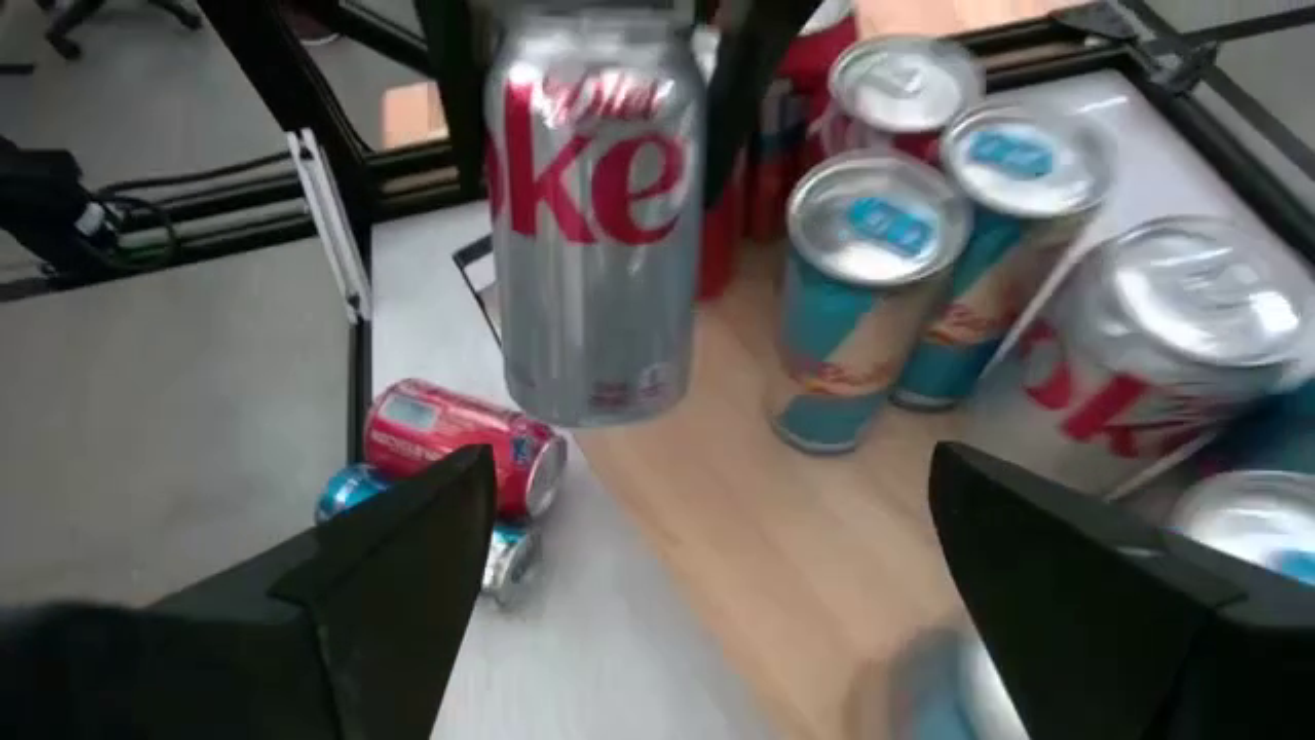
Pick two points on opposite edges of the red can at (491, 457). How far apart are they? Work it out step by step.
Actual size ≈ 12.7 cm
Edges: (371, 413), (558, 482)
Apparent size = √((558 − 371)² + (482 − 413)²) = 199 px
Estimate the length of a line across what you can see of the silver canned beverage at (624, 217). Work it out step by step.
Actual size ≈ 5.9 cm
Edges: (492, 217), (699, 217)
Apparent size = 699 − 492 = 207 px
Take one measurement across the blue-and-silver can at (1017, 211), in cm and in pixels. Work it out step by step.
Actual size ≈ 9.5 cm
Edges: (989, 360), (1037, 107)
Apparent size = √((1037 − 989)² + (360 − 107)²) = 258 px
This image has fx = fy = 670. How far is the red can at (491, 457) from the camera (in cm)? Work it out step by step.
Depth = focal length × actual size ÷ apparent size = 670 × 12.7 ÷ 199 = 42.8 cm
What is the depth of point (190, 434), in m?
1.46
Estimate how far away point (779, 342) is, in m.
0.25
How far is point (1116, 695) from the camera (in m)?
0.07
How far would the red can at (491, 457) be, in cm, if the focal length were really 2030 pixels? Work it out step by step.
Depth = focal length × actual size ÷ apparent size = 2030 × 12.7 ÷ 199 = 129.6 cm
